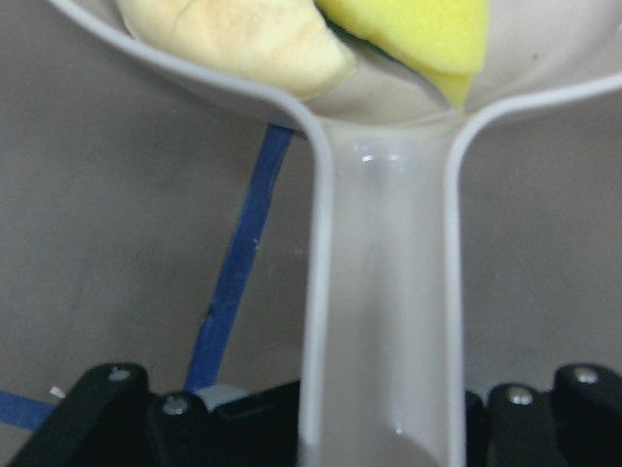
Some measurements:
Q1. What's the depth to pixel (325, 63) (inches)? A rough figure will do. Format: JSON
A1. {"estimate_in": 7}

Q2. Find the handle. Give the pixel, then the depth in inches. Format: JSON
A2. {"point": [382, 311], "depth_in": 5}

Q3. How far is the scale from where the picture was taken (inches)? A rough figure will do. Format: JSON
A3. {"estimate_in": null}

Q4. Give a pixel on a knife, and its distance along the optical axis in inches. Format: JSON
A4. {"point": null, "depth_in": null}

